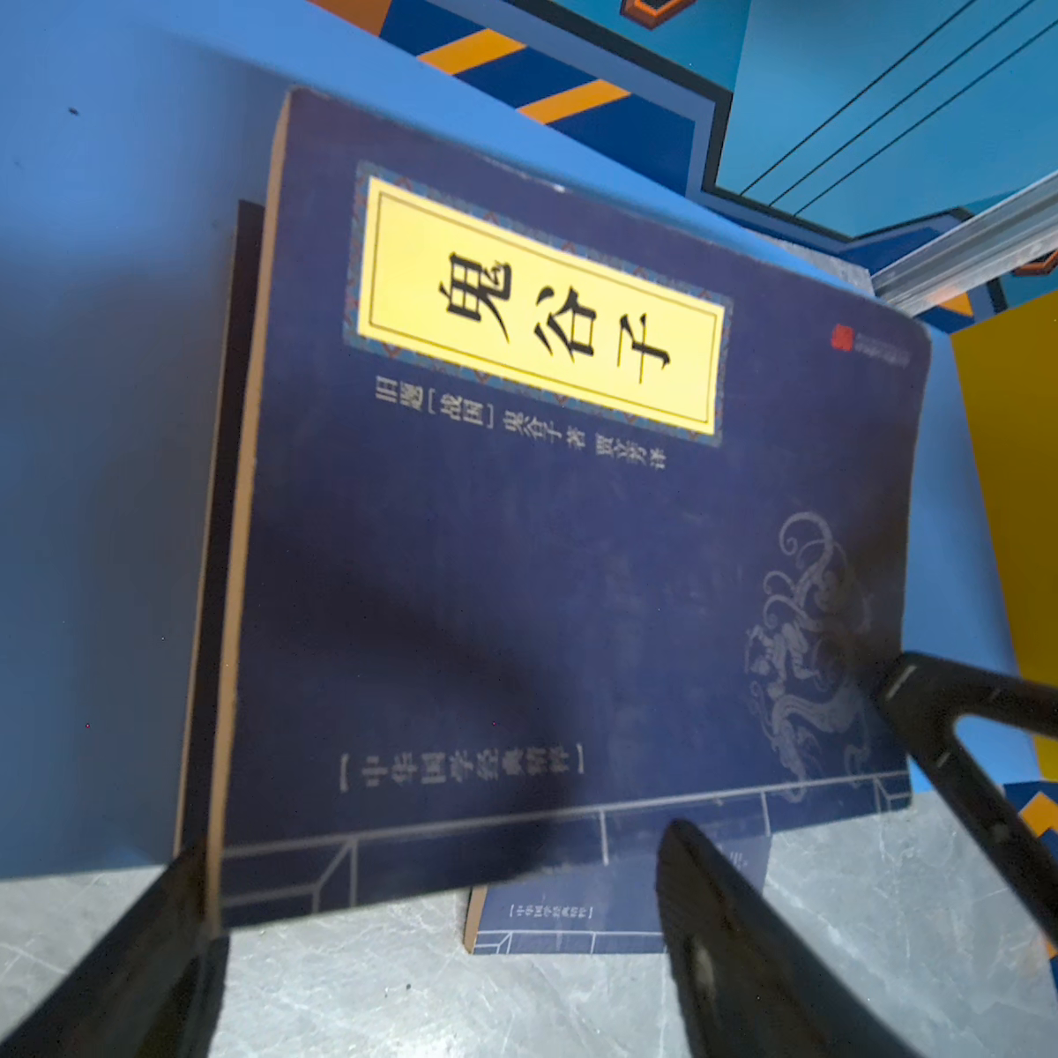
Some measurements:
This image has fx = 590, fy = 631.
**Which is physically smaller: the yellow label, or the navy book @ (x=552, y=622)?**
the yellow label

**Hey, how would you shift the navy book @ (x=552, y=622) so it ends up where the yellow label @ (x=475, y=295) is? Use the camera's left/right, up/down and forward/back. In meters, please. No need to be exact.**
left by 0.02 m; up by 0.06 m; back by 0.00 m

